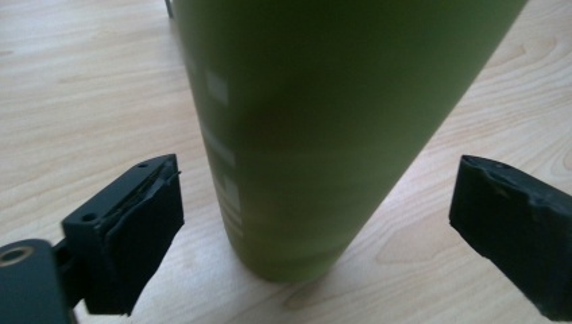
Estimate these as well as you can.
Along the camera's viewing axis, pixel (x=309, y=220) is 3.8 inches out.
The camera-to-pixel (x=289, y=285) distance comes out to 6.4 inches.
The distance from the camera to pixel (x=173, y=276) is 6.4 inches.
